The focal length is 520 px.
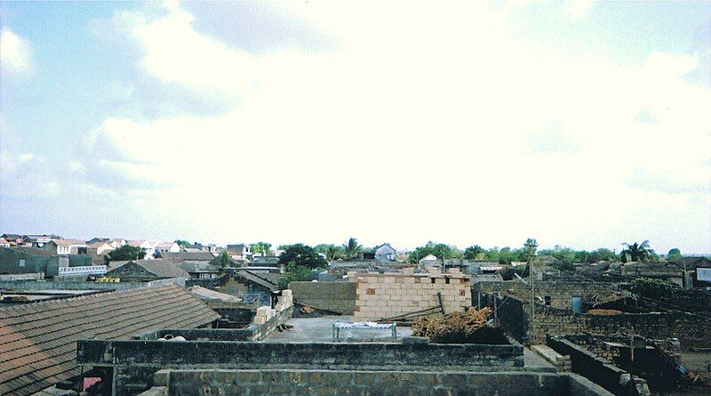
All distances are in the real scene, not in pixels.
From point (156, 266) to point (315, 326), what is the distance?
40095 millimetres

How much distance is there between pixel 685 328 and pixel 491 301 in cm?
1025

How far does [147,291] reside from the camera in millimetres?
18812

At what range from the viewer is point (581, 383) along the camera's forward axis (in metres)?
6.98

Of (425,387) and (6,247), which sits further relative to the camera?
(6,247)

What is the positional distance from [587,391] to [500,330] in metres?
4.16

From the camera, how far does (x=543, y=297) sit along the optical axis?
32812 millimetres

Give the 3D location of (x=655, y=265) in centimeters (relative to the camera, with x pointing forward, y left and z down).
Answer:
(5753, -3319, 747)

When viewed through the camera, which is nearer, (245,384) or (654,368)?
(245,384)

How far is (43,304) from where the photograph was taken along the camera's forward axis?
1344cm

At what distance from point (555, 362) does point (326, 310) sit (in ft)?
29.0

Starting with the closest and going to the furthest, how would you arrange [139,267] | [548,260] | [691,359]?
[691,359]
[139,267]
[548,260]

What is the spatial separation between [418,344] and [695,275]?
47504mm

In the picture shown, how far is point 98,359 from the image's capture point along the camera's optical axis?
31.3 ft

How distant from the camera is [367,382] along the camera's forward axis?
7.84 metres

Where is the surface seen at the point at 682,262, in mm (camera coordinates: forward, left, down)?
(61531, -38652, 7678)

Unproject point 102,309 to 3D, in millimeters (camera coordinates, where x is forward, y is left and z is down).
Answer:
(15086, 7336, 3223)

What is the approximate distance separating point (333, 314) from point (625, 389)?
10.6 m

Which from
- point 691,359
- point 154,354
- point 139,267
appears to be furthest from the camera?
point 139,267

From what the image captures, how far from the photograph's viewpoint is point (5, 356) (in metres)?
10.3

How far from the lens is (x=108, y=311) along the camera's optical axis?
15.2 m

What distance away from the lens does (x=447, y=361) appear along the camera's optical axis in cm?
952
